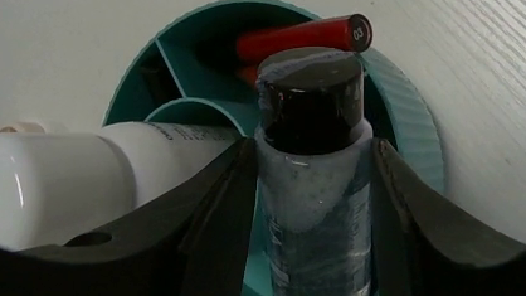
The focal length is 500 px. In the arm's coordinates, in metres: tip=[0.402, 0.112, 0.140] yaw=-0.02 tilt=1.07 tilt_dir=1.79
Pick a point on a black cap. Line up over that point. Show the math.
Black cap: at (311, 86)
Where the gripper would land: (314, 151)
Error right in the picture ≈ 0.011 m
Error up in the picture ≈ 0.015 m
Picture right, in the arm's axes = (cos(yaw), sin(yaw)) = (cos(-0.02), sin(-0.02)) = (1.000, -0.020)
Picture up, in the arm's axes = (-sin(yaw), cos(yaw)) = (0.020, 1.000)
Move = error right × picture right + error up × picture up = 0.011 × (1.000, -0.020) + 0.015 × (0.020, 1.000) = (0.011, 0.015) m
New position = tip + move = (0.402, 0.112) + (0.011, 0.015) = (0.413, 0.127) m
Distance to move = √(0.011² + 0.015²) = 0.019 m
Lined up already (within 0.02 m)? 0.019 < 0.02, so yes
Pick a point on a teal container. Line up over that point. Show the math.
Teal container: at (190, 82)
Where the gripper would land: (314, 151)
Error right in the picture ≈ -0.075 m
Error up in the picture ≈ 0.031 m
Picture right, in the arm's axes = (cos(yaw), sin(yaw)) = (cos(-0.02), sin(-0.02)) = (1.000, -0.020)
Picture up, in the arm's axes = (-sin(yaw), cos(yaw)) = (0.020, 1.000)
Move = error right × picture right + error up × picture up = -0.075 × (1.000, -0.020) + 0.031 × (0.020, 1.000) = (-0.074, 0.033) m
New position = tip + move = (0.402, 0.112) + (-0.074, 0.033) = (0.328, 0.145) m
Distance to move = √((-0.074)² + 0.033²) = 0.081 m
Lined up already (within 0.02 m)? 0.081 ≥ 0.02, so no
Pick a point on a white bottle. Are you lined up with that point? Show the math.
White bottle: at (20, 190)
Where the gripper would land: (314, 151)
Error right in the picture ≈ -0.048 m
Error up in the picture ≈ -0.011 m
Picture right, in the arm's axes = (cos(yaw), sin(yaw)) = (cos(-0.02), sin(-0.02)) = (1.000, -0.020)
Picture up, in the arm's axes = (-sin(yaw), cos(yaw)) = (0.020, 1.000)
Move = error right × picture right + error up × picture up = -0.048 × (1.000, -0.020) + (-0.011) × (0.020, 1.000) = (-0.048, -0.010) m
New position = tip + move = (0.402, 0.112) + (-0.048, -0.010) = (0.354, 0.102) m
Distance to move = √((-0.048)² + (-0.010)²) = 0.049 m
Lined up (within 0.02 m)? 0.049 ≥ 0.02, so no
